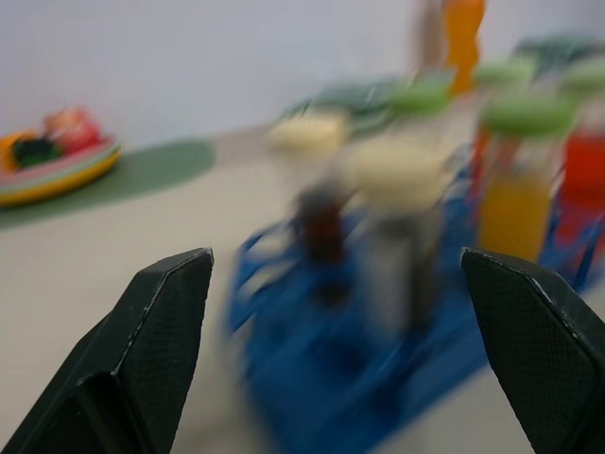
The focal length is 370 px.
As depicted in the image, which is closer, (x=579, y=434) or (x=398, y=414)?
(x=579, y=434)

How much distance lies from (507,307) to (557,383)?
18 mm

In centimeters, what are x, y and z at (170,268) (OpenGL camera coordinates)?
(-2.7, -0.8, -7.7)

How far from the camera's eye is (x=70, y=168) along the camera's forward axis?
0.472 metres

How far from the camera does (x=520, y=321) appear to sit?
0.075 m

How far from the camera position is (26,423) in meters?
0.053

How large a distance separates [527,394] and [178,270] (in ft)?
0.247

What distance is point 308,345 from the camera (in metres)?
0.144

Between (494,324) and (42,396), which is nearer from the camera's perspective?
(42,396)

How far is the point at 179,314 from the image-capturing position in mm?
77

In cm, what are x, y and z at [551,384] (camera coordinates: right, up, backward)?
(4.5, -2.8, -6.7)

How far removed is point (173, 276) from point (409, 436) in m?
0.126

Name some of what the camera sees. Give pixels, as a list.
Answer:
- rack [321, 378]

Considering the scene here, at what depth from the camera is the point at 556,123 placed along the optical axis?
0.129 meters

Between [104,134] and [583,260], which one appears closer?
[583,260]

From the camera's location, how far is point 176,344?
76 mm

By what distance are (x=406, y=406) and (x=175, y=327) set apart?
0.357ft

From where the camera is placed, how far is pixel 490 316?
8.8 centimetres
